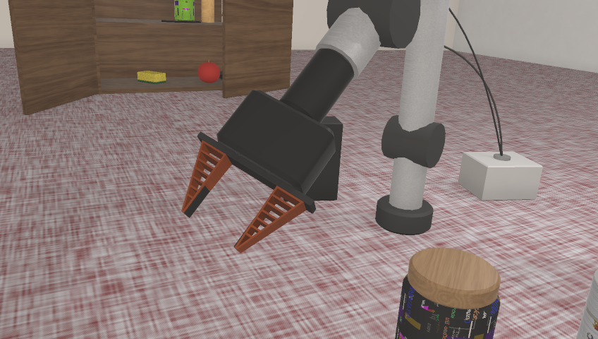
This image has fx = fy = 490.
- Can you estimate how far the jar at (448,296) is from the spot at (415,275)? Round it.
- about 3 cm
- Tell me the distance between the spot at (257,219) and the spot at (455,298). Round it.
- about 17 cm
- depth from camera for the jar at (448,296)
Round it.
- about 33 cm
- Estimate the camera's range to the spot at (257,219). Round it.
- about 42 cm
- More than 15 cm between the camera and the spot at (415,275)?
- yes
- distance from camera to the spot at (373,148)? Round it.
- about 117 cm
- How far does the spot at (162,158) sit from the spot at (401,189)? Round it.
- about 52 cm
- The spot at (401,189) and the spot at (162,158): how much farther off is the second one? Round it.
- about 29 cm
